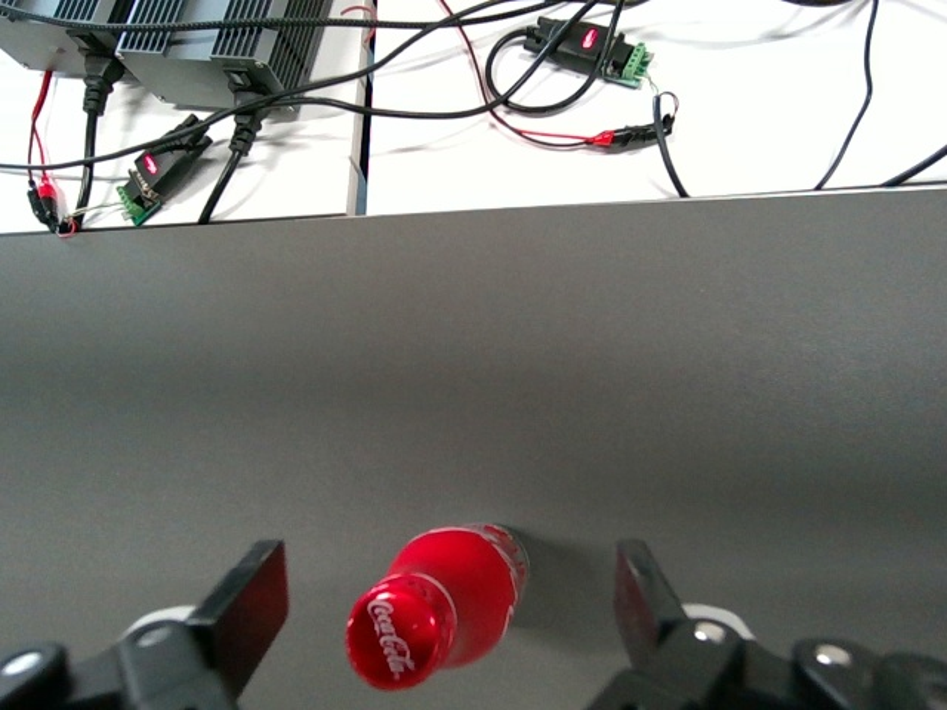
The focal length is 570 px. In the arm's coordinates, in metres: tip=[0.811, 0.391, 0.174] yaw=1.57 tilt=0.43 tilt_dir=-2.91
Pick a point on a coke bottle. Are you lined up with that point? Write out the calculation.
Coke bottle: pixel (441, 604)
Spot straight below the gripper: (476, 542)
Offset right in the picture: about -0.005 m
Offset up in the picture: about -0.016 m
Picture right, in the arm's axes = (cos(yaw), sin(yaw)) = (cos(1.57), sin(1.57)) = (0.001, 1.000)
Picture up, in the arm's axes = (-sin(yaw), cos(yaw)) = (-1.000, 0.001)
Move = offset right * picture right + offset up * picture up = -0.005 * (0.001, 1.000) + (-0.016) * (-1.000, 0.001) = (0.016, -0.005) m
Target = tip + move = (0.811, 0.391) + (0.016, -0.005) = (0.827, 0.386) m
Length of the move = sqrt(0.016^2 + (-0.005)^2) = 0.017 m
Lined up (within 0.02 m)? 0.017 < 0.02, so yes
